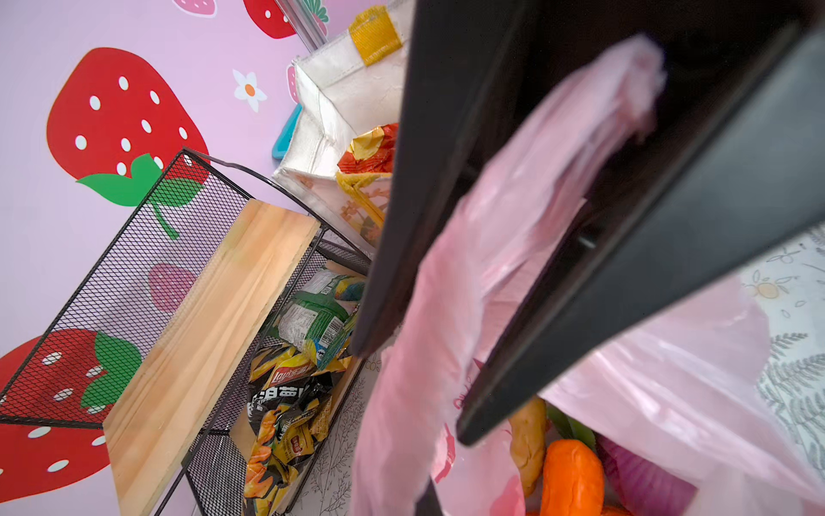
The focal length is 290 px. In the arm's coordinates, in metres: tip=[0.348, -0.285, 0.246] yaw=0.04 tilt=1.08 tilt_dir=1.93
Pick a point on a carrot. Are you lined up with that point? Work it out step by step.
Carrot: at (572, 477)
Where the gripper would land if lowered vertically: (465, 441)
Error right in the image ≈ 0.035 m
Error up in the image ≈ -0.021 m
Image right, in the arm's axes = (cos(yaw), sin(yaw)) = (cos(0.04), sin(0.04)) = (0.999, 0.040)
Image up, in the arm's axes = (-sin(yaw), cos(yaw)) = (-0.040, 0.999)
Move = error right × image right + error up × image up = 0.035 × (0.999, 0.040) + (-0.021) × (-0.040, 0.999) = (0.036, -0.020) m
Goal = tip + move = (0.348, -0.285) + (0.036, -0.020) = (0.384, -0.305) m
Distance to move = √(0.036² + (-0.020)²) = 0.041 m
Lined up (within 0.02 m)? 0.041 ≥ 0.02, so no
